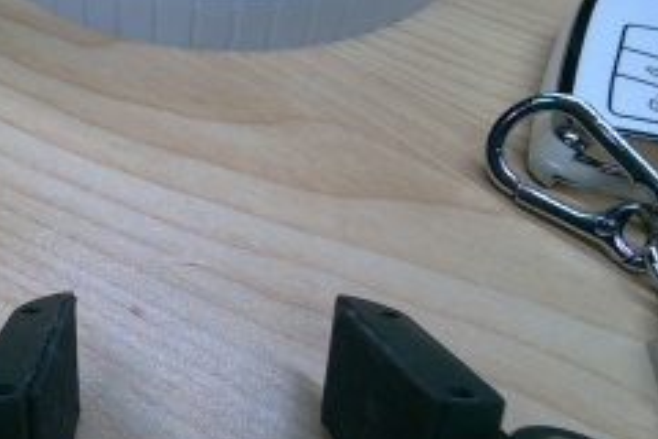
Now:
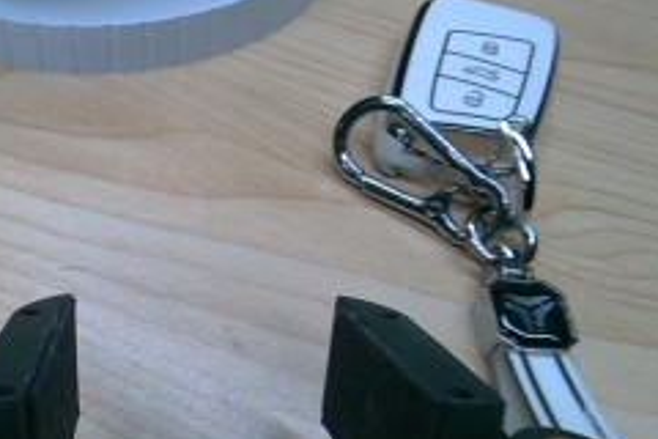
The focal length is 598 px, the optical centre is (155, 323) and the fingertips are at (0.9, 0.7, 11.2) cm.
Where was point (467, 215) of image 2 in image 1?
[647, 238]
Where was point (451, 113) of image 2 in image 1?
[633, 119]
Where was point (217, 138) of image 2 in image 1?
[348, 130]
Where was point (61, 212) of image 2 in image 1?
[177, 201]
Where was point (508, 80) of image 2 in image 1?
out of view
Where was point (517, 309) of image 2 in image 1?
out of view
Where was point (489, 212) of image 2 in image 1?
out of view
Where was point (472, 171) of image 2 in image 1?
out of view
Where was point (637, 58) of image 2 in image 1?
out of view
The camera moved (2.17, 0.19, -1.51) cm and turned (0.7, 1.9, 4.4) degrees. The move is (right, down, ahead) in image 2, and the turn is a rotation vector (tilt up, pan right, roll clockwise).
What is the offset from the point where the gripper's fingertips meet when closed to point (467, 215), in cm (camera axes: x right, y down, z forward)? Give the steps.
In image 1: (647, 238)
Lens distortion: small
Without the rotation = (647, 238) rotated by (-0.7, -1.9, -4.4) degrees = (606, 212)
Parallax in x = 606 - 467 = 139 px
Pixels from centre = 606 - 155 = 451 px
Depth = (focal length · move right - pixels from centre · move ahead) / parallax = (598 · 2.17 - 451 · (-1.51)) / 139 = (1297.66 - (-681.01)) / 139 = 1978.67 / 139 = 14.2 cm
Right of the camera = (x - centre x) · depth / focal length = (467 - 155) · 14.2 / 598 = 7.4 cm
Down from the camera = (y - centre y) · depth / focal length = (215 - 323) · 14.2 / 598 = -2.6 cm
From the fingertips = (right, down, depth) - fingertips = (7.4, -2.6, 14.2) - (0.9, 0.7, 11.2) = (6.5, -3.3, 3.0) cm
Would closing now pinch that exact spot? no
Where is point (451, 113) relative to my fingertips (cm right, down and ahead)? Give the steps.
In image 1: (633, 119)
Lens distortion: small
Without the rotation = (633, 119) rotated by (-0.7, -1.9, -4.4) degrees = (583, 98)
Parallax in x = 583 - 451 = 132 px
Pixels from centre = 583 - 155 = 428 px
Depth = (focal length · move right - pixels from centre · move ahead) / parallax = (598 · 2.17 - 428 · (-1.51)) / 132 = (1297.66 - (-646.28)) / 132 = 1943.94 / 132 = 14.7 cm
Right of the camera = (x - centre x) · depth / focal length = (451 - 155) · 14.7 / 598 = 7.3 cm
Down from the camera = (y - centre y) · depth / focal length = (113 - 323) · 14.7 / 598 = -5.2 cm
From the fingertips = (right, down, depth) - fingertips = (7.3, -5.2, 14.7) - (0.9, 0.7, 11.2) = (6.4, -5.9, 3.5) cm
Would closing now pinch that exact spot? no
